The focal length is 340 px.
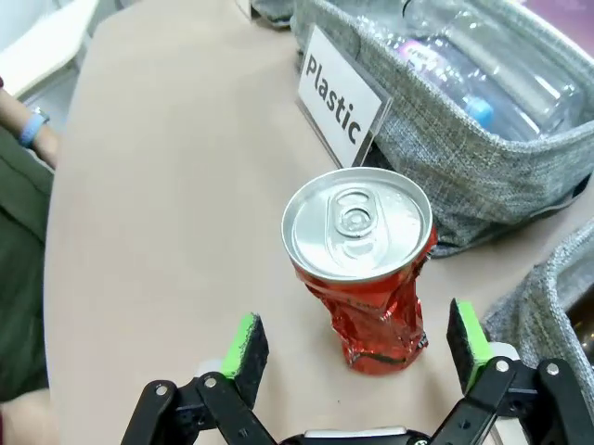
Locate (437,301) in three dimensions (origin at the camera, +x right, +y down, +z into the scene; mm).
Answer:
(94, 50, 209)

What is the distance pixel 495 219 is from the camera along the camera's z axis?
7.20 inches

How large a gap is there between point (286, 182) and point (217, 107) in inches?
4.80

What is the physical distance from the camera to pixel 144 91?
0.35 meters

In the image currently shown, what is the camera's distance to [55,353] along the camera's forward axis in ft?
0.69

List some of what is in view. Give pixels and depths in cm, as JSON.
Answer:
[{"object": "bench", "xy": [168, 185], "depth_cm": 27.6}, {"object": "red can", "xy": [371, 269], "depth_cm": 10.0}, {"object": "Plastic basket", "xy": [483, 158], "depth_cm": 14.7}]

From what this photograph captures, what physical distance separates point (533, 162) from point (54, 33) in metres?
0.90

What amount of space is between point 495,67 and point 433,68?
0.232 feet

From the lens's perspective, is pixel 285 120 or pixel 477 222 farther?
pixel 285 120

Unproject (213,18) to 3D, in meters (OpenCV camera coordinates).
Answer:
(-0.123, -0.306, 0.417)

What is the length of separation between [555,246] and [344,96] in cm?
20.7

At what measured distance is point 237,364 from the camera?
10.2 centimetres

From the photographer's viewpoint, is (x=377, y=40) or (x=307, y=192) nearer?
(x=307, y=192)

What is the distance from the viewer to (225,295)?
0.23 m

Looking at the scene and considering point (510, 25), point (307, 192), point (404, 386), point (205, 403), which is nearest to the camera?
point (205, 403)

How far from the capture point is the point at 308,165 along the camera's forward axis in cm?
27.2

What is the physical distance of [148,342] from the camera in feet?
0.70

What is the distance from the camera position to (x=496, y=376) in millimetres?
76
